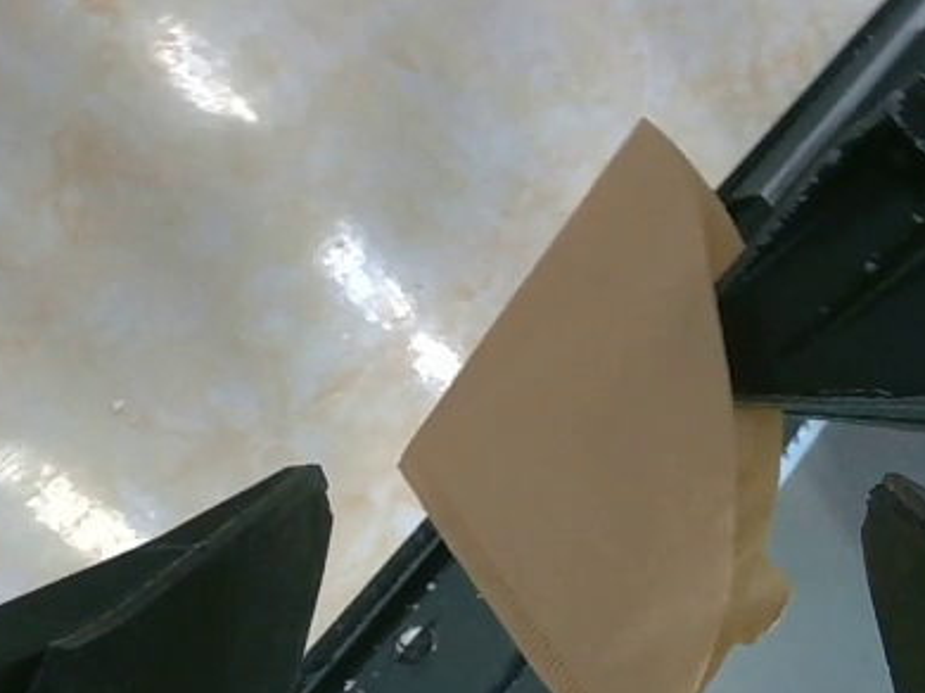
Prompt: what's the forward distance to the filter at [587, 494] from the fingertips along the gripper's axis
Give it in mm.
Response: Still 31mm.

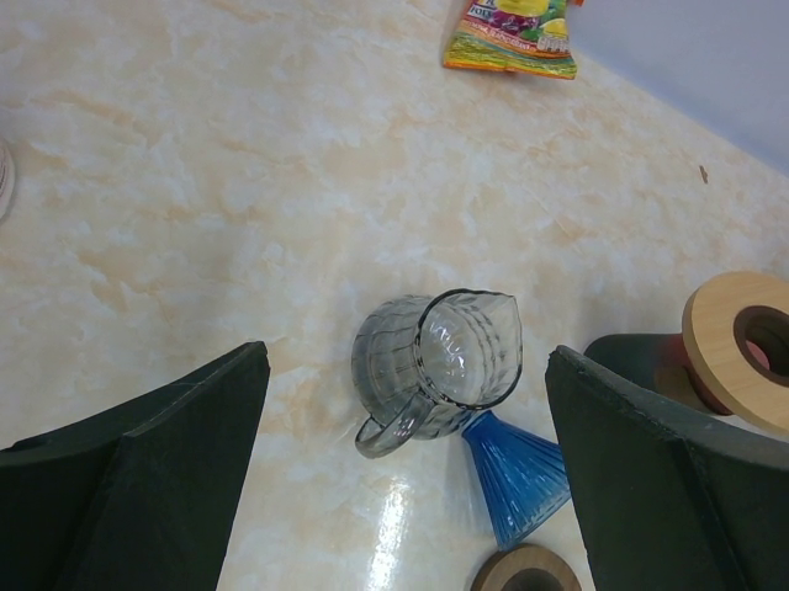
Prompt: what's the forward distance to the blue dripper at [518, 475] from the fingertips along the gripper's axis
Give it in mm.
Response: Still 43mm.

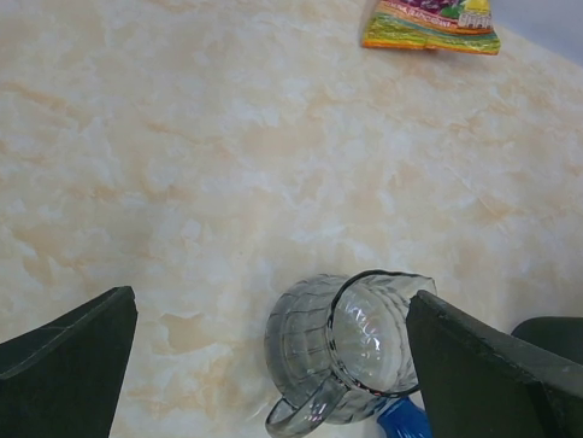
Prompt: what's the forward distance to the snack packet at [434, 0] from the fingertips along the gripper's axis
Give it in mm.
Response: Still 394mm.

